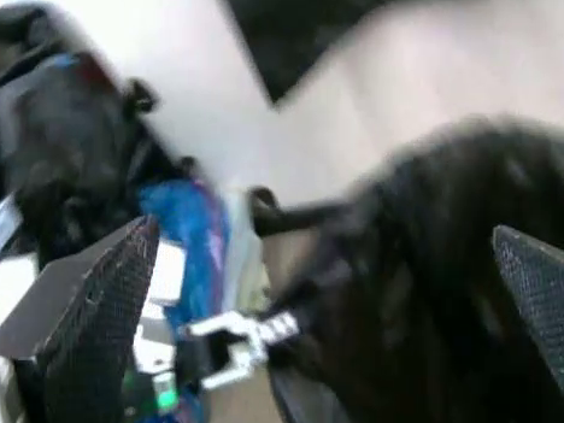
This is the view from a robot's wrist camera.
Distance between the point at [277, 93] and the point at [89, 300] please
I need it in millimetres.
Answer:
Roughly 417 mm.
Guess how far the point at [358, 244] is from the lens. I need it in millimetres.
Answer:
The point at [358, 244] sits about 352 mm away.
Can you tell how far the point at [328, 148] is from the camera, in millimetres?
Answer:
About 698 mm.
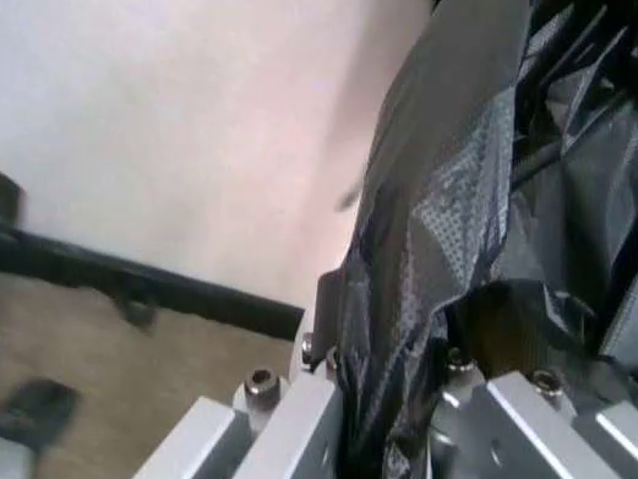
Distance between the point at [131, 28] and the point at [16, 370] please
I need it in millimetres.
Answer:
Roughly 286 mm.
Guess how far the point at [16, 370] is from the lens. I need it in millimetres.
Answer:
The point at [16, 370] sits about 409 mm away.
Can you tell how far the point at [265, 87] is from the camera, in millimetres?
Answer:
About 360 mm.
